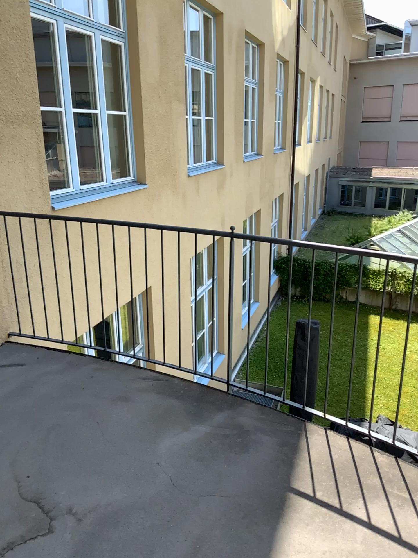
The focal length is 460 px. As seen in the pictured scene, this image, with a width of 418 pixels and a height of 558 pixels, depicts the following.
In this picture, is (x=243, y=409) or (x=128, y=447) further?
(x=243, y=409)

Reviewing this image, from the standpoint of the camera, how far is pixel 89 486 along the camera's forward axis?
7.08 ft

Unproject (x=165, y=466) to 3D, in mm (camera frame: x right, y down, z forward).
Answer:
(-209, 946, 2271)

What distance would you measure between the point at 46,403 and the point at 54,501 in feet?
2.66

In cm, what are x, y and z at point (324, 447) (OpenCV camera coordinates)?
(60, 89, 239)

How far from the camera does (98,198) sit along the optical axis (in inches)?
184

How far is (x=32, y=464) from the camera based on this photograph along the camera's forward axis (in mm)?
2299

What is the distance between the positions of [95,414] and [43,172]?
2126 mm

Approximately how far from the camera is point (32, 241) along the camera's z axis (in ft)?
12.7

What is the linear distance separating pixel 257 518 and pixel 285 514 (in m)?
0.12

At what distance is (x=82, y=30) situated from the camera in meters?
4.32

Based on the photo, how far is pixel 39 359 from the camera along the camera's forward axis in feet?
11.0

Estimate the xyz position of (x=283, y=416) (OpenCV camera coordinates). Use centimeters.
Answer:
(43, 82, 265)

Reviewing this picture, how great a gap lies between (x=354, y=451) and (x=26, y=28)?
12.0 ft

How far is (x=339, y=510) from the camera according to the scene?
199cm

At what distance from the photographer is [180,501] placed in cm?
206

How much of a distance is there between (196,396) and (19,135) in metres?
2.40

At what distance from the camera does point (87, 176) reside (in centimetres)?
461

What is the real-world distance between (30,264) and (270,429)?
2455 mm
